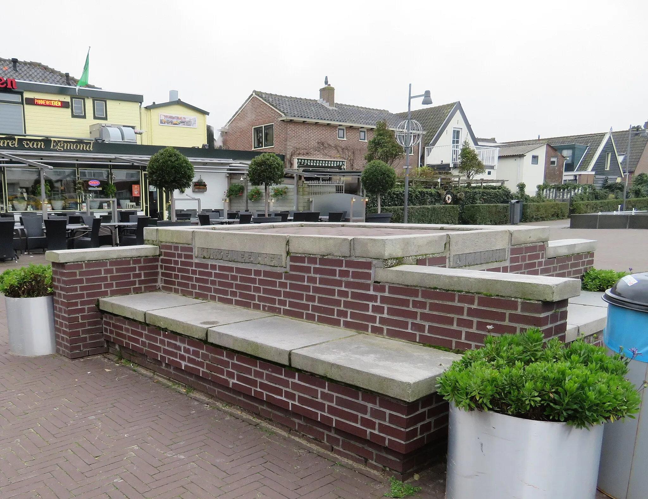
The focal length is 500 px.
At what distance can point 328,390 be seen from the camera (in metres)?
3.15

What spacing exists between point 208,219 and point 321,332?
38.0 feet

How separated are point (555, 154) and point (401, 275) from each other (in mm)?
46229

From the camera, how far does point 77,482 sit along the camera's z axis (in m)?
2.95

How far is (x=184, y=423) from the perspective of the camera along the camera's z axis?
3.71 meters

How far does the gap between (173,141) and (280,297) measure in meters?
27.0

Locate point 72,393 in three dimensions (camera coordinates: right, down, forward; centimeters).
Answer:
(-215, 123, 429)

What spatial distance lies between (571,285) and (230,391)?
2597mm

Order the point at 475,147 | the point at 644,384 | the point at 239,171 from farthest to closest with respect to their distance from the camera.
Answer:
the point at 475,147
the point at 239,171
the point at 644,384

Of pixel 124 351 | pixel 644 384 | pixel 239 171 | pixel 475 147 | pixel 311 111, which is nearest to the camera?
pixel 644 384

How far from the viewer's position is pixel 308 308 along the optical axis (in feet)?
13.8

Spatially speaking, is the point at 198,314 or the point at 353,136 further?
the point at 353,136

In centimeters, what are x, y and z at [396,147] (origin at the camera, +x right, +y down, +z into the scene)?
(411, -575, 2831)

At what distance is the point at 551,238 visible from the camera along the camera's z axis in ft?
56.2

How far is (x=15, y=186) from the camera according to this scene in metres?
20.1

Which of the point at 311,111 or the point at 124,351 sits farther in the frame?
the point at 311,111

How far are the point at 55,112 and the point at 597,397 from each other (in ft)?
89.1

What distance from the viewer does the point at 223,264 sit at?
4.95m

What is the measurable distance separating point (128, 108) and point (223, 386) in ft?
85.4

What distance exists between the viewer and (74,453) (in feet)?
10.8

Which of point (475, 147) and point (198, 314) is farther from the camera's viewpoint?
point (475, 147)

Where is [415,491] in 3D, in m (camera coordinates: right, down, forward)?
(0.51, 1.35, 2.78)

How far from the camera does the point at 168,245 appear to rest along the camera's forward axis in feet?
18.3
